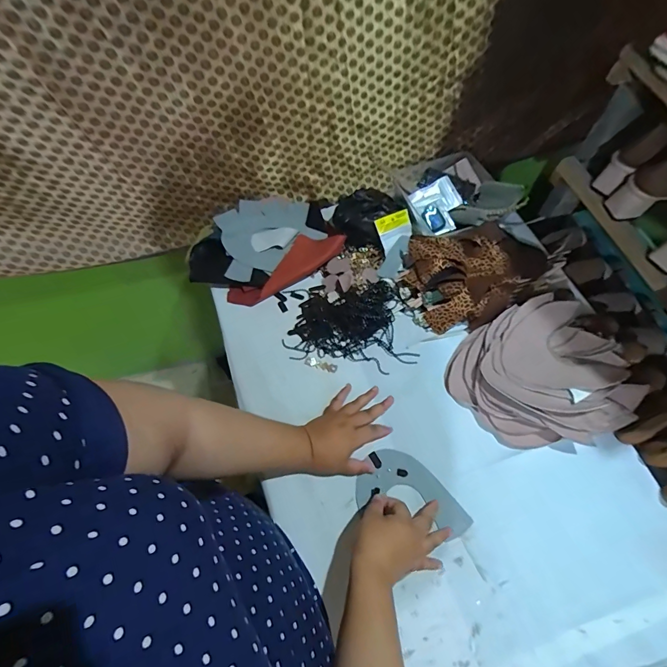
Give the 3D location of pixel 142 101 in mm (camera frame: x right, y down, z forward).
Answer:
(-328, -399, 610)

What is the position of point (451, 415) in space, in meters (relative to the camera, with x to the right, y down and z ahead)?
(0.202, 0.140, 0.633)

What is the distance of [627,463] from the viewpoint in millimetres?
601

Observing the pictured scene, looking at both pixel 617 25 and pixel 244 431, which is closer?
pixel 244 431

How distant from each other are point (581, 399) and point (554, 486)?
14.4 cm

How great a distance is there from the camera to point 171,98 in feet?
2.030

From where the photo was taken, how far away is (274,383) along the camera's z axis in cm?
66.3

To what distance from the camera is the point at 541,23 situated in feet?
2.278

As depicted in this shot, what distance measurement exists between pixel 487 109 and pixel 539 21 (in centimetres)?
16.8

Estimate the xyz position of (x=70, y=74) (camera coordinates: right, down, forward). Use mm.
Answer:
(-402, -395, 540)

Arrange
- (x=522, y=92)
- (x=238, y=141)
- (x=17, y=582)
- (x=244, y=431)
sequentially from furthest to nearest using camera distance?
(x=522, y=92) > (x=238, y=141) > (x=244, y=431) > (x=17, y=582)

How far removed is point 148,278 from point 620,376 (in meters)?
1.076

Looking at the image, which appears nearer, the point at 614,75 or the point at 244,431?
the point at 244,431

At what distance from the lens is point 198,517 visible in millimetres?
287

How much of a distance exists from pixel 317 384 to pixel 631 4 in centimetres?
95.8

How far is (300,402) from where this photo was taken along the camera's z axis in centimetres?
64.0

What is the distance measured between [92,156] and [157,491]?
667mm

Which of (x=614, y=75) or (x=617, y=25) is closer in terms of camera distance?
(x=614, y=75)

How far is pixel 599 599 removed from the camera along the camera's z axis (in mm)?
523

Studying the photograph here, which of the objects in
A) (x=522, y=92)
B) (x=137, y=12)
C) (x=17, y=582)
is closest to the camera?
(x=17, y=582)

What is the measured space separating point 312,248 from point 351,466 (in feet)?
1.386

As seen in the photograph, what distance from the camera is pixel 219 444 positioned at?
0.428 meters

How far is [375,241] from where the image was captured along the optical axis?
0.761 metres
